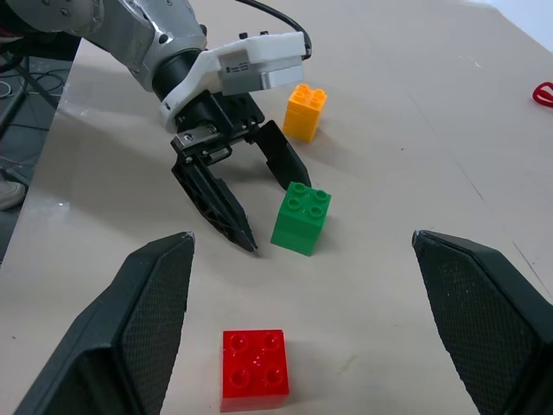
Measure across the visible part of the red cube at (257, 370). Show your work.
Actual size ≈ 2.7 cm
Edges: (221, 370), (288, 370)
Apparent size = 288 − 221 = 67 px
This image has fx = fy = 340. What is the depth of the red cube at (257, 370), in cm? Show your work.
Distance = focal length × actual size ÷ apparent size = 340 × 2.7 ÷ 67 = 13.7 cm
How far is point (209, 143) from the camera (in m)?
0.209
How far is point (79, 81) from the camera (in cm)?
29.7
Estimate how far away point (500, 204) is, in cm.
28.5
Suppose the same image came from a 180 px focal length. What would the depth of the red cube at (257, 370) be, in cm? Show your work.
Distance = focal length × actual size ÷ apparent size = 180 × 2.7 ÷ 67 = 7.3 cm
